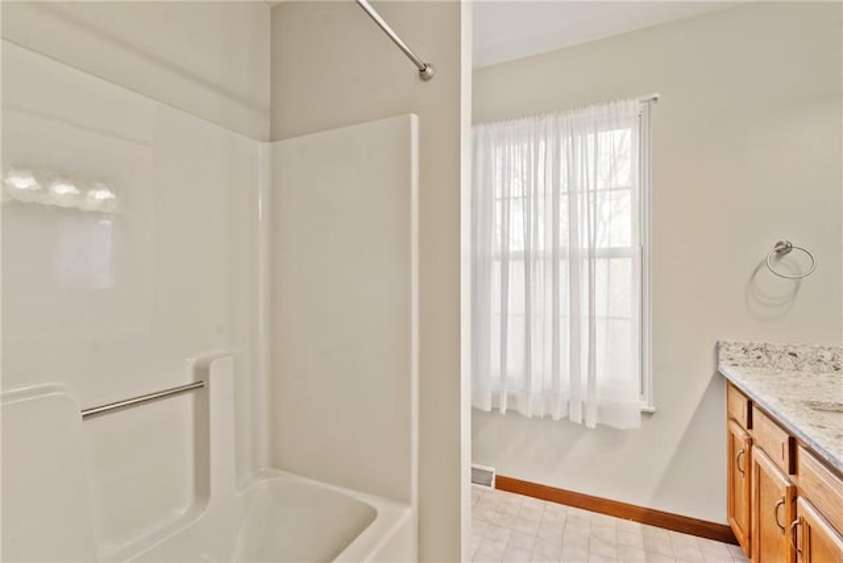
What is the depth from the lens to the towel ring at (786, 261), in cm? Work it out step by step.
Opposite edges: (764, 260), (815, 260)
Physical size across the line of sight ≈ 25.1 cm
Size in the image = 815 − 764 = 51 px
Focal length ≈ 400 px
Depth = focal length × physical size ÷ size in the image = 400 × 25.1 ÷ 51 = 196.9 cm
